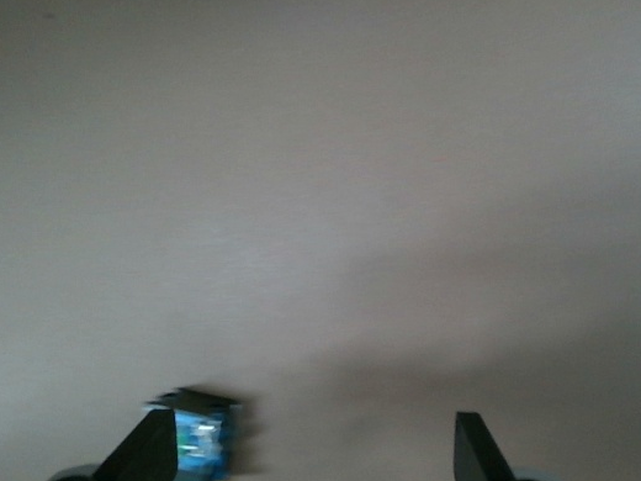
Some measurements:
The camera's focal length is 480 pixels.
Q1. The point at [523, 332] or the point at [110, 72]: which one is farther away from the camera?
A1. That would be the point at [110, 72].

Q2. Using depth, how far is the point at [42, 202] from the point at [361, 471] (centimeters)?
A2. I get 21.1 centimetres.

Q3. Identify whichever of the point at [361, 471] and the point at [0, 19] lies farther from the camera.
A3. That's the point at [0, 19].

